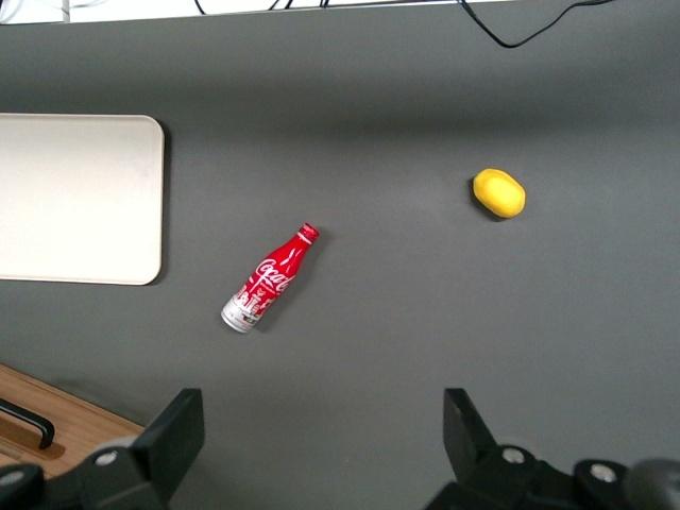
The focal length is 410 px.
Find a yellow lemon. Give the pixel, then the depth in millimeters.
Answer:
[498, 194], 590 millimeters

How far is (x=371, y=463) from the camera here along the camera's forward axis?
2.134 feet

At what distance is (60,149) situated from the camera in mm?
662

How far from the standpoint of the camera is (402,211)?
2.096ft

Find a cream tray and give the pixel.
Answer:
(80, 197)

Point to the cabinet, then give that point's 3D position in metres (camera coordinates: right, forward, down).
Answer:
(73, 437), at (-0.391, 0.585, 0.263)

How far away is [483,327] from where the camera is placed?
2.091 feet

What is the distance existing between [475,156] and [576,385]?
389 millimetres

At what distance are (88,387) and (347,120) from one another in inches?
23.93

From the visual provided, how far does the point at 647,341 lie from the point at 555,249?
20.2cm

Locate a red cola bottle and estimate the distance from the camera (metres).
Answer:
(269,279), 0.607 metres

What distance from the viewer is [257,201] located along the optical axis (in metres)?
0.650

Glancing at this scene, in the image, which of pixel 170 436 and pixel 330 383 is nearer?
pixel 170 436

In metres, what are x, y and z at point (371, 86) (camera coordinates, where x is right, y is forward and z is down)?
(0.041, 0.637, -0.264)

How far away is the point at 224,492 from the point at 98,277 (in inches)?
16.05

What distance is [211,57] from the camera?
0.647 m

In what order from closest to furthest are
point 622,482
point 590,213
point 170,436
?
point 622,482
point 170,436
point 590,213

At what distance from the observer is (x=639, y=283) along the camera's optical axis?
62.4cm

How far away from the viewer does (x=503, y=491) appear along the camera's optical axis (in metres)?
0.079

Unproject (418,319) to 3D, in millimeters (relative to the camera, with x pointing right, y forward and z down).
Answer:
(115, 642, 100)

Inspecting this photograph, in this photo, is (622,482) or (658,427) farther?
(658,427)
